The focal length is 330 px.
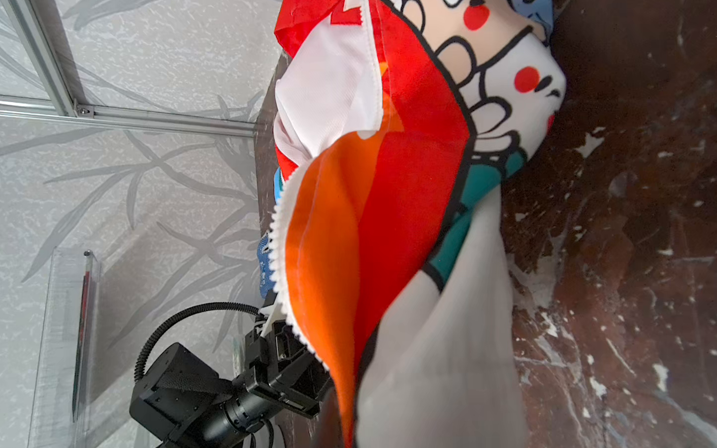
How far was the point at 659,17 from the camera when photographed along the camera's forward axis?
0.476 ft

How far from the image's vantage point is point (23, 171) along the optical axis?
0.656 meters

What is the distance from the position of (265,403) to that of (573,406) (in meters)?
0.270

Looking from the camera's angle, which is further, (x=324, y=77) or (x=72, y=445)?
(x=72, y=445)

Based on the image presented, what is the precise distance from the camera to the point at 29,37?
50.3cm

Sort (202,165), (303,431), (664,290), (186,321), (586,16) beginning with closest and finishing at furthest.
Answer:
(664,290) < (586,16) < (303,431) < (186,321) < (202,165)

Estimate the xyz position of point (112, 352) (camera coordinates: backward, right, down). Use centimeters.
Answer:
(-66.0, -49.5, 24.1)

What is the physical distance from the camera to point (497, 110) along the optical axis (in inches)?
6.19

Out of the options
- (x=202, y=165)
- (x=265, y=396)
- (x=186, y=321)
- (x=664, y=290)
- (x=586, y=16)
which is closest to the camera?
(x=664, y=290)

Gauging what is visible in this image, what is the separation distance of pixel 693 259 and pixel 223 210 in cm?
83.5

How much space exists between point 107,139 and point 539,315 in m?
0.899

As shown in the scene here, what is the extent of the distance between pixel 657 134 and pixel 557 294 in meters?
0.084

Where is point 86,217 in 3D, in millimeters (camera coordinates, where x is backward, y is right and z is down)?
(-690, -579, -14)

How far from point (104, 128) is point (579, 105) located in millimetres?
912

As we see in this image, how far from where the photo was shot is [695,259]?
139 mm

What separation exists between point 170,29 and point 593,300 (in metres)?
0.706

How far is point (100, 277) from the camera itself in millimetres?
678

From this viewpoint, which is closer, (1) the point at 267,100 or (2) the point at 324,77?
(2) the point at 324,77

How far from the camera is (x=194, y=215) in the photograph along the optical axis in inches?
31.17

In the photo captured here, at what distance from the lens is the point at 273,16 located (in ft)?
1.922

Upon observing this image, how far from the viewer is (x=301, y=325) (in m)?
0.102

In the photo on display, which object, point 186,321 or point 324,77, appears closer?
point 324,77

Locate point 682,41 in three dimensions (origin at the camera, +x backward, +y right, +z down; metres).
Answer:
(-0.139, 0.130, -0.069)
